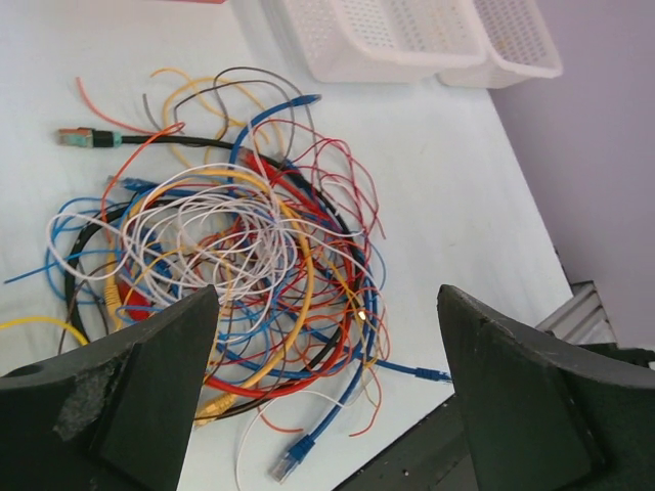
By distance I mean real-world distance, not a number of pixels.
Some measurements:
**Question:** Compute the norm of the vector from point (335, 414) to point (382, 68).
**Answer:** 14.4 inches.

**Question:** Compute the norm of the vector from point (529, 67) to point (601, 411).
**Answer:** 26.5 inches.

**Question:** Compute the norm of the vector from point (156, 361) to point (89, 142).
**Answer:** 11.2 inches.

**Question:** Is it point (529, 67) or point (382, 68) that's closer to the camera?
**Answer:** Point (382, 68).

**Question:** Along the viewing direction, how far away is point (335, 414)?
**Answer:** 14.3 inches.

**Question:** What is the distance between the camera and point (161, 78)?
**Answer:** 14.5 inches.

**Question:** Camera distance of point (601, 411)?
**Answer:** 2.4 inches.

**Question:** Is point (89, 142) nearer the camera than point (156, 361) is?
**Answer:** No.

